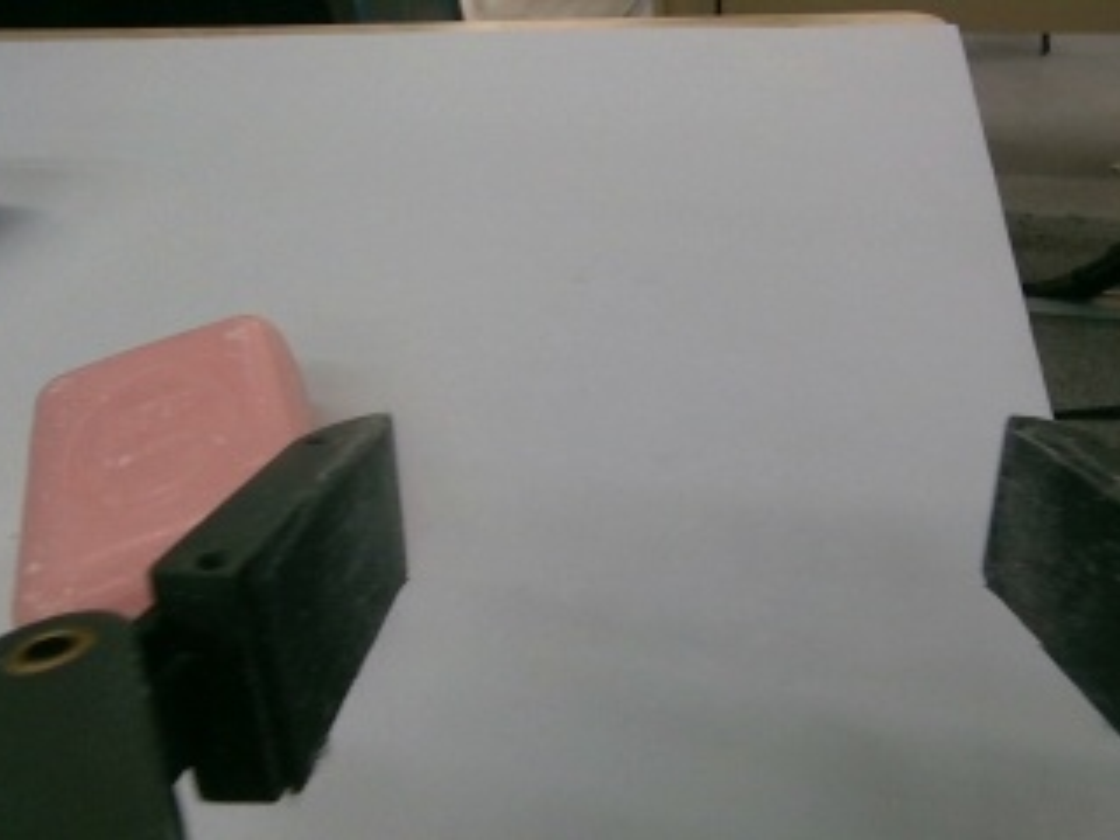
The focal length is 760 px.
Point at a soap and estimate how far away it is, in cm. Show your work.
Pixel: (141, 460)
Edges: (16, 583), (260, 318)
Span in the image = sqrt((260 - 16)^2 + (583 - 318)^2) = 360 px
Real span: about 7.1 cm
Depth = focal length * real span / span in the image = 760 * 7.1 / 360 = 15.0 cm
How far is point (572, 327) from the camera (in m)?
0.205
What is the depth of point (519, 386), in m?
0.189
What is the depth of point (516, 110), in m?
0.325
